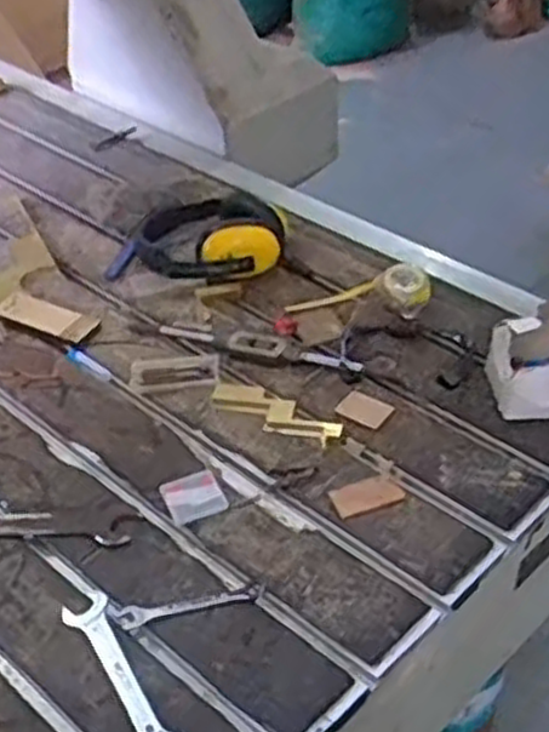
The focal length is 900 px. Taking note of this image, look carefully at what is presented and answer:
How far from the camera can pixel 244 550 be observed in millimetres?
842

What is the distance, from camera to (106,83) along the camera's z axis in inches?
63.11

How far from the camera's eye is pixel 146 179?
1.372 m

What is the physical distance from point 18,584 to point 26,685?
10.3 cm

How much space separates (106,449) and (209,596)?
0.772 feet

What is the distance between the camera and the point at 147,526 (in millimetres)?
875

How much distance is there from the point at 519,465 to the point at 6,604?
1.683ft

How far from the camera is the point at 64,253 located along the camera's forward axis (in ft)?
4.089

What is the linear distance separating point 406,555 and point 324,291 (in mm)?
439

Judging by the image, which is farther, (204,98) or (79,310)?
(204,98)

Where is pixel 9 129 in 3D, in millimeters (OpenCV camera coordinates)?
(-433, -380, 1543)

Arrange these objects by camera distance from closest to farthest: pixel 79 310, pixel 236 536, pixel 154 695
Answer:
pixel 154 695, pixel 236 536, pixel 79 310

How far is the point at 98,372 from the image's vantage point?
105.5 centimetres

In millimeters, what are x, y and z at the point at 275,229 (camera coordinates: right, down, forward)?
(2, -167, 1164)

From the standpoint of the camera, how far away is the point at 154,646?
30.14 inches

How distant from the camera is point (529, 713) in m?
1.434

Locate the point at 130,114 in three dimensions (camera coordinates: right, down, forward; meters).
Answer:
(-0.241, -0.415, 1.586)

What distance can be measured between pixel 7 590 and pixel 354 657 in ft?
1.068

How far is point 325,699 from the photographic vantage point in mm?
712

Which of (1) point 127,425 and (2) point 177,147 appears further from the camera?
(2) point 177,147

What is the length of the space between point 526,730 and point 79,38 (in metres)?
1.363

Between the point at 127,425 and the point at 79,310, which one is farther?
the point at 79,310

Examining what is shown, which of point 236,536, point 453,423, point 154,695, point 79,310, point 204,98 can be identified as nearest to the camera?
point 154,695
